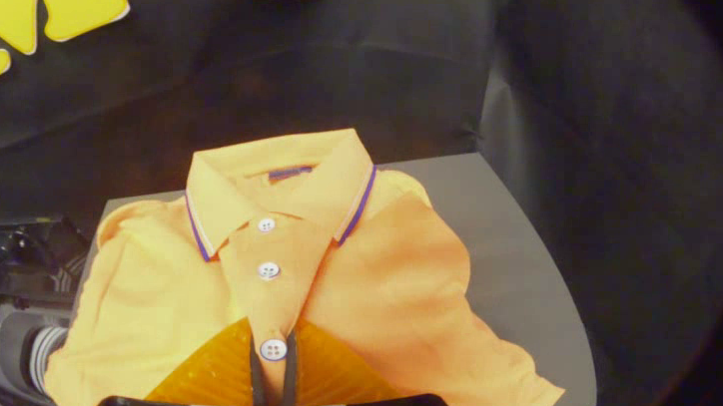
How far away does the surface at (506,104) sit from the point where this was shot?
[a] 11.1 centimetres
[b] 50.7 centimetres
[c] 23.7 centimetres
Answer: [b]
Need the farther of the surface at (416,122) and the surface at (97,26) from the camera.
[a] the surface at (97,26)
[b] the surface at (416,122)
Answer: [b]
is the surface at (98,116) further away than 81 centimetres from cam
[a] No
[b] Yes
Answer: [a]
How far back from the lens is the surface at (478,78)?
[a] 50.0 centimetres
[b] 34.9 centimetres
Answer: [a]
